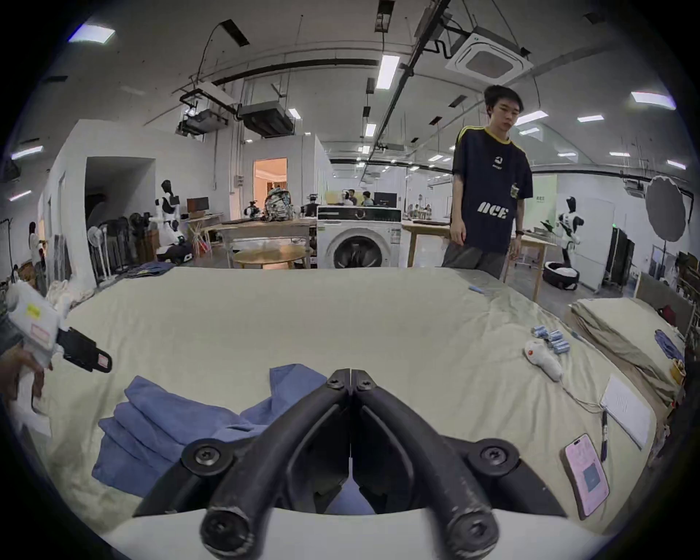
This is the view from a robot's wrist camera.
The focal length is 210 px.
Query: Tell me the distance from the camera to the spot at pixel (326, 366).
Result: 0.375 m.
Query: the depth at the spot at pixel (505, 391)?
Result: 0.280 m.
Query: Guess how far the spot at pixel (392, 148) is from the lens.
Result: 6.856 m.
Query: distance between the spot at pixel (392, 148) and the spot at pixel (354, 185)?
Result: 2.132 m.
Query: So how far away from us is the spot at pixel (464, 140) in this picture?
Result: 0.810 m.
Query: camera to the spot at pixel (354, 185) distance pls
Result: 7.373 m.
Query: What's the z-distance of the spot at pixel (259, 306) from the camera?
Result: 0.586 m.
